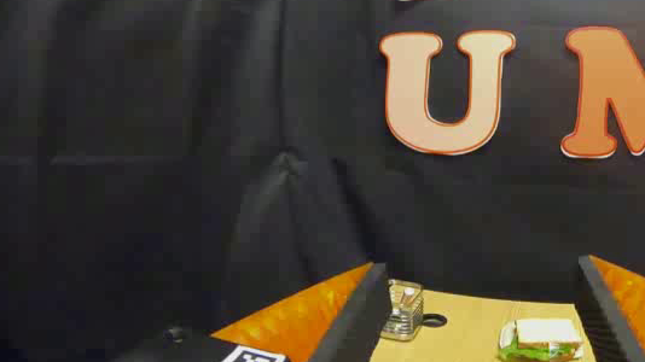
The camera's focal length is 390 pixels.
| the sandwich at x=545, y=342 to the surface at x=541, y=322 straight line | 76 mm |
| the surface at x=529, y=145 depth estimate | 696 mm |
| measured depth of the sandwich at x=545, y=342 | 495 mm |
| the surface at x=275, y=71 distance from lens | 895 mm |
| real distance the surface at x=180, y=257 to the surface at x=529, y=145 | 750 mm |
